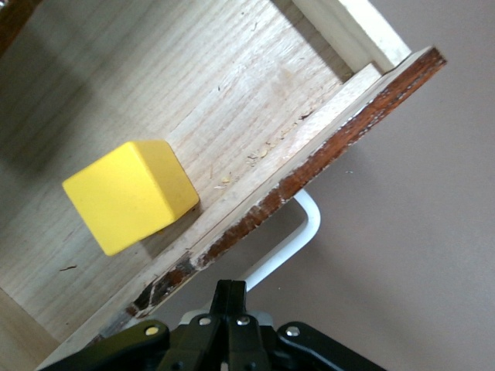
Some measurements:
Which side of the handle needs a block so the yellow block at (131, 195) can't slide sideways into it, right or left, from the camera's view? Left.
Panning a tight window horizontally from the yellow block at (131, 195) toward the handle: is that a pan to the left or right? Right.
